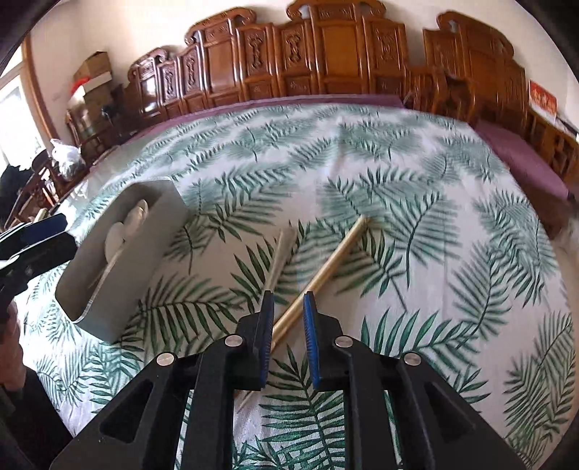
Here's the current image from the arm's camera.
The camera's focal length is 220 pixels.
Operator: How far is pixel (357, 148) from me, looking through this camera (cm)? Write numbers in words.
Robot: thirty-two centimetres
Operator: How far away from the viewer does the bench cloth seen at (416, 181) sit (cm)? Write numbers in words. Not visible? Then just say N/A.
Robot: twenty-five centimetres
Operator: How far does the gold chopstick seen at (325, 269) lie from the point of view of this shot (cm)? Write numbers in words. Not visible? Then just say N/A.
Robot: eighteen centimetres
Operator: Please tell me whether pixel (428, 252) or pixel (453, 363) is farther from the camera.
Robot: pixel (428, 252)
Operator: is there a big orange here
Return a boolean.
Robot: false
